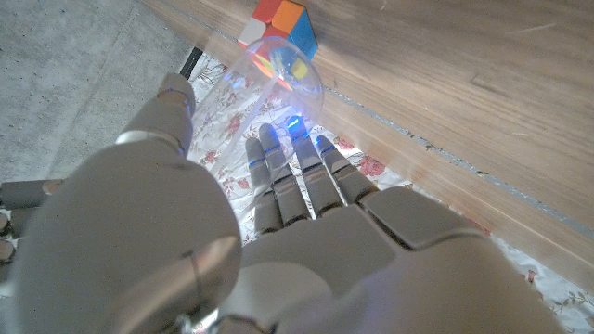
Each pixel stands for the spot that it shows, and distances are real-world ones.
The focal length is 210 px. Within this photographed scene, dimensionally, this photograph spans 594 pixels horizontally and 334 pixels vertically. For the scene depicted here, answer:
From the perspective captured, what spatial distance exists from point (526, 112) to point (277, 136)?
6.27 inches

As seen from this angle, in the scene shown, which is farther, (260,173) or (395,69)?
(395,69)

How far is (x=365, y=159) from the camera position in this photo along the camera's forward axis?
53.8 centimetres

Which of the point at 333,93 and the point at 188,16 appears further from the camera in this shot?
the point at 188,16

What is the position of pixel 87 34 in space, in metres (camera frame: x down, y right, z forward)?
(-0.371, -0.602, 0.612)

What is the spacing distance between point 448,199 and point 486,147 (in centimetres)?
27.2

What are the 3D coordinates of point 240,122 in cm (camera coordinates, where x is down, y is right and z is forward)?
(-2.8, -3.2, 12.9)

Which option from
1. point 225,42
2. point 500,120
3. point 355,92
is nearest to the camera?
point 500,120

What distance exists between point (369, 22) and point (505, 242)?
525 mm

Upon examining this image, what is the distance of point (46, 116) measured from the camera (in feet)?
2.088

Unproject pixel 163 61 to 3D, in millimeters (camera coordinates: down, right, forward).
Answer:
(-392, -498, 804)

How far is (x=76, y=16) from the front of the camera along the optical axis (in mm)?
578

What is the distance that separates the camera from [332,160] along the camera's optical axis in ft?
0.439

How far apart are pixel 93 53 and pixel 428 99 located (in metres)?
0.908

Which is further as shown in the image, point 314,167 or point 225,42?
point 225,42

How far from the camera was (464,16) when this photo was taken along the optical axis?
10.6 cm

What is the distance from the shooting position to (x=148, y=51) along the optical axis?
74.7 cm

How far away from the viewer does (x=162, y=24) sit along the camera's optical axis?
0.739 meters

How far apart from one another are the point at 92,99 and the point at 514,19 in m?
0.994

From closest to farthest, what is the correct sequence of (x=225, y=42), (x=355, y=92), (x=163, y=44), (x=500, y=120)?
1. (x=500, y=120)
2. (x=355, y=92)
3. (x=225, y=42)
4. (x=163, y=44)

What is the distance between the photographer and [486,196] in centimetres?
28.5

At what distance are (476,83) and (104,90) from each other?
97.7cm

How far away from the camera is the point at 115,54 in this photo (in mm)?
682
